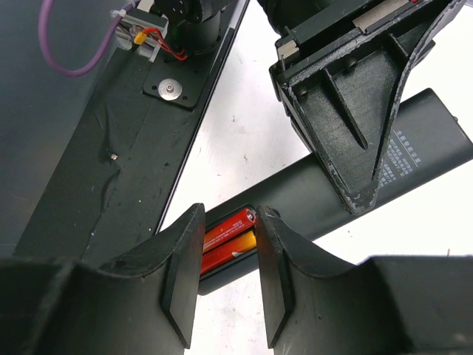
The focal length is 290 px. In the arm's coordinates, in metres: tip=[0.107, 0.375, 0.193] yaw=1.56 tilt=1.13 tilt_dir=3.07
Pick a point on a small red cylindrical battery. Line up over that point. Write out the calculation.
Small red cylindrical battery: pixel (240, 222)
Where the gripper would land: (225, 217)
Error right in the picture ≈ 0.008 m
Error up in the picture ≈ -0.003 m
Picture right, in the arm's axes = (cos(yaw), sin(yaw)) = (cos(1.56), sin(1.56)) = (0.011, 1.000)
Picture up, in the arm's axes = (-sin(yaw), cos(yaw)) = (-1.000, 0.011)
Move = error right · picture right + error up · picture up = 0.008 · (0.011, 1.000) + (-0.003) · (-1.000, 0.011) = (0.003, 0.008) m
Goal = tip + move = (0.107, 0.375) + (0.003, 0.008) = (0.110, 0.383) m
Distance to move = √(0.003² + 0.008²) = 0.009 m
Lined up before the move (within 0.02 m)? 0.009 < 0.02, so yes
